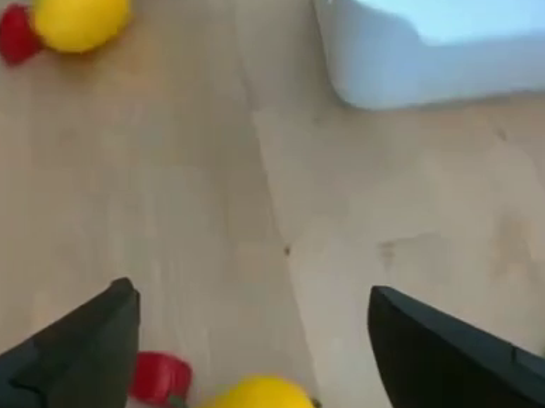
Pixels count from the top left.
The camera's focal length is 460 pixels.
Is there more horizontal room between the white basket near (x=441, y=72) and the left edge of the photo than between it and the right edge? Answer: yes
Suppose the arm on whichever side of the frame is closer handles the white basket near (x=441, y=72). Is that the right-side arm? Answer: yes
